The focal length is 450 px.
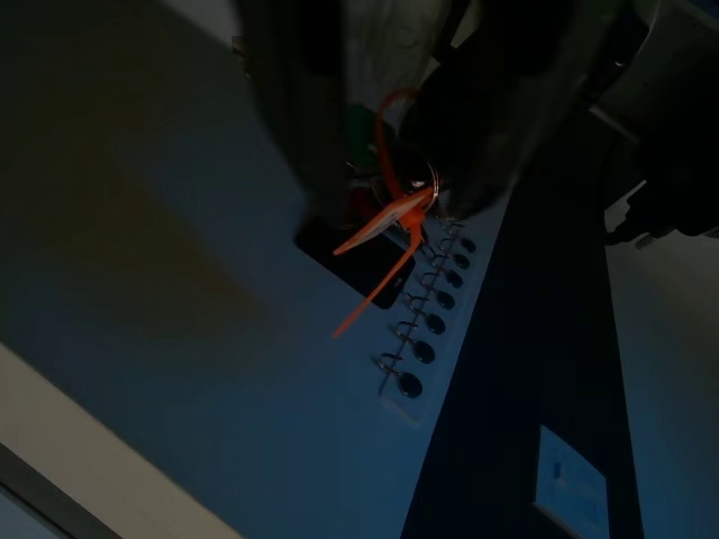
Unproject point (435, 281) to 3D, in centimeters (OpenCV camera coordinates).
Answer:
(8.9, 0.6, 54.1)

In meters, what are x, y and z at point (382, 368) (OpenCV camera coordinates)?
(0.020, 0.086, 0.422)

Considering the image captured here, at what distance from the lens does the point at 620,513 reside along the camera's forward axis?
46.4 centimetres

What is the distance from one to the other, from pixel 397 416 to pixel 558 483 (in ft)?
0.62

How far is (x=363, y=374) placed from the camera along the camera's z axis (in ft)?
1.33

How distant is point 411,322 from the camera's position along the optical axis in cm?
48.0

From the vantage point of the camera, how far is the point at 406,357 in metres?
0.45

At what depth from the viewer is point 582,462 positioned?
1.580ft

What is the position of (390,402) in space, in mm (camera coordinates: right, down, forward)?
(26, 113, 404)

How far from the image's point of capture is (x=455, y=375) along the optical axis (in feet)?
1.54

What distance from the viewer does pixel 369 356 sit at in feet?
1.38

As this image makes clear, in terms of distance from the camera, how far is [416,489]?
1.204 feet

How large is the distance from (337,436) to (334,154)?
310 mm

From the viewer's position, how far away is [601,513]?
450 mm
